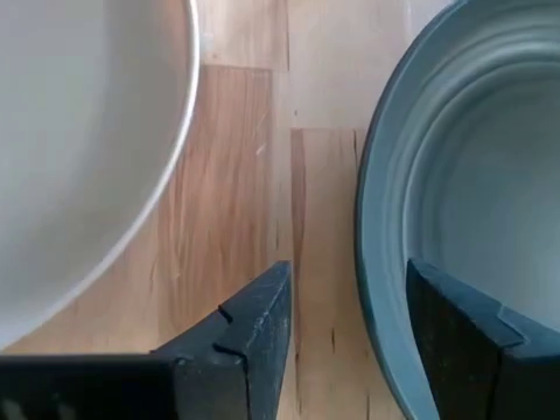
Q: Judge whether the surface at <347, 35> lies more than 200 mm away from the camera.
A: No
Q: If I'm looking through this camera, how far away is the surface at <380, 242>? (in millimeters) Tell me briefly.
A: It's roughly 126 mm from the lens.
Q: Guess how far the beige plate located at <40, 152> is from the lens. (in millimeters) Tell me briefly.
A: It's roughly 124 mm from the lens.
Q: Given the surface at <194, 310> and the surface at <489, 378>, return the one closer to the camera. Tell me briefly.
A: Closer: the surface at <489, 378>
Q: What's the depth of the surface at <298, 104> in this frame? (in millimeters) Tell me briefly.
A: Somewhere near 138 mm.
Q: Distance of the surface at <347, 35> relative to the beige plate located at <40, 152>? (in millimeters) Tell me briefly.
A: Estimated: 113 mm.
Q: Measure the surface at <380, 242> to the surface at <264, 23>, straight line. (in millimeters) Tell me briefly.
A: Just about 89 mm.
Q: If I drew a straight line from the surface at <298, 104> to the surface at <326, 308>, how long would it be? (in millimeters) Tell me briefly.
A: About 74 mm apart.
